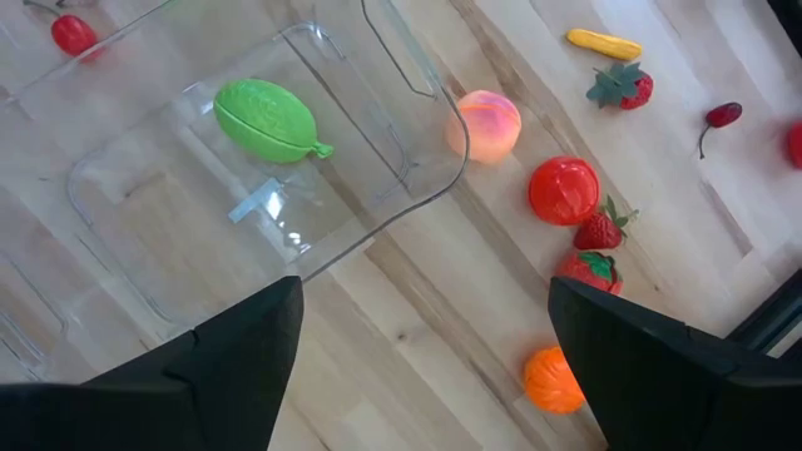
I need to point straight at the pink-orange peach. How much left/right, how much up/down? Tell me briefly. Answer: Move the gripper 53 mm right and 28 mm up.
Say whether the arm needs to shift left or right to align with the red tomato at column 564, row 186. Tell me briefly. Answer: Right, I think.
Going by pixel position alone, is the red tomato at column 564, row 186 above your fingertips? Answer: Yes.
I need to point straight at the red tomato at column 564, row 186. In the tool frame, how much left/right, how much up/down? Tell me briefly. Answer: The gripper should go 113 mm right and 25 mm down.
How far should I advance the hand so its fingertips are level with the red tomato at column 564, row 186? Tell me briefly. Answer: I'd say 201 mm.
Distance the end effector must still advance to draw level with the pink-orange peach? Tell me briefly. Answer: Around 202 mm to go.
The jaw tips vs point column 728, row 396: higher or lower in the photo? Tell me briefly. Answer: The jaw tips are higher in the photo.
